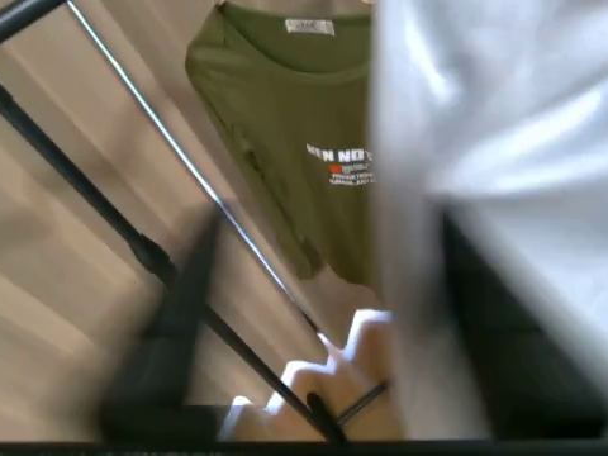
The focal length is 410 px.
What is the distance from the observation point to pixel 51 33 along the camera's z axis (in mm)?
517

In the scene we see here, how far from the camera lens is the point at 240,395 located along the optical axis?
1080mm

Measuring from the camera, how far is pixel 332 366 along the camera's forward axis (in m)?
1.152

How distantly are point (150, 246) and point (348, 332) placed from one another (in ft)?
2.619

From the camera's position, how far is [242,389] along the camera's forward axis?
1.081 metres

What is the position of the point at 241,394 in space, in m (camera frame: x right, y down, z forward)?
(-0.167, 0.438, 1.077)

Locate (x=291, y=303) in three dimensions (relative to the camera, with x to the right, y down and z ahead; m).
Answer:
(-0.031, 0.182, 1.005)

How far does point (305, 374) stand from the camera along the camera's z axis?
1.162m

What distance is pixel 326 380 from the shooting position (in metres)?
1.133

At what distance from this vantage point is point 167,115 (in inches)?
25.39

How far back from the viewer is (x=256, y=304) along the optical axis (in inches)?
37.97

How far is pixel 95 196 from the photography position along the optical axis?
1.530 ft

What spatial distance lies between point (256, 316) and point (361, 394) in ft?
1.178

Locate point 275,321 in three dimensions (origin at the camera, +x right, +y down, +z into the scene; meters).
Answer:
(-0.071, 0.227, 1.007)
